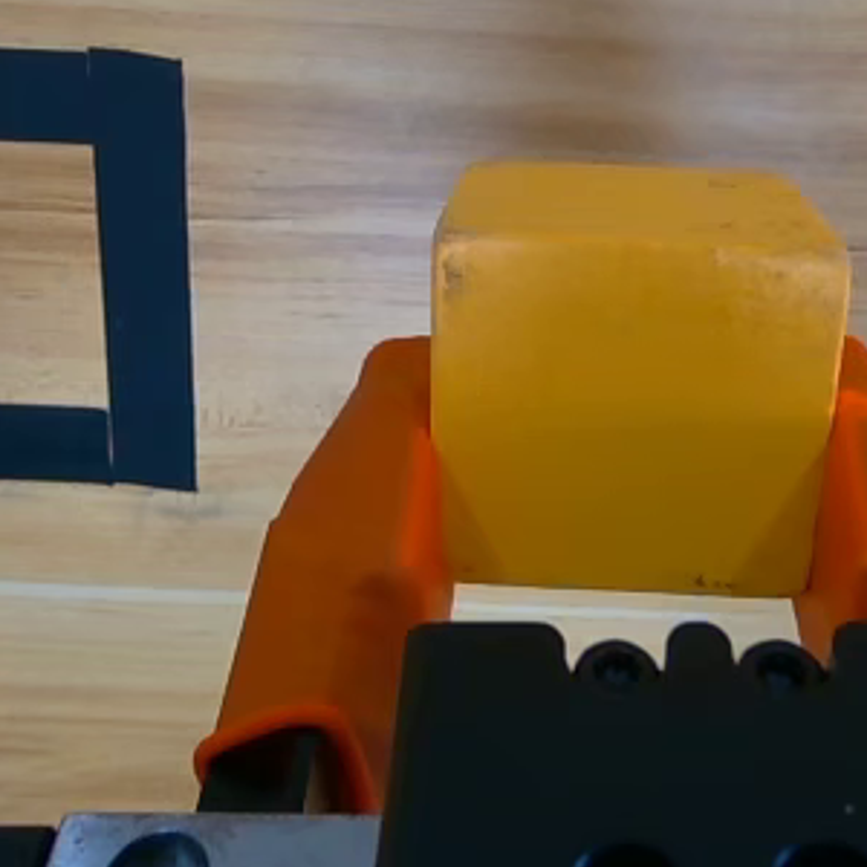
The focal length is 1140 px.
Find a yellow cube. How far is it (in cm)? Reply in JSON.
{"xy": [637, 319], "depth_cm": 11.8}
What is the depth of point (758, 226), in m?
0.122
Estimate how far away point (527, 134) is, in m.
0.247
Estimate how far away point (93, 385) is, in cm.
26.3
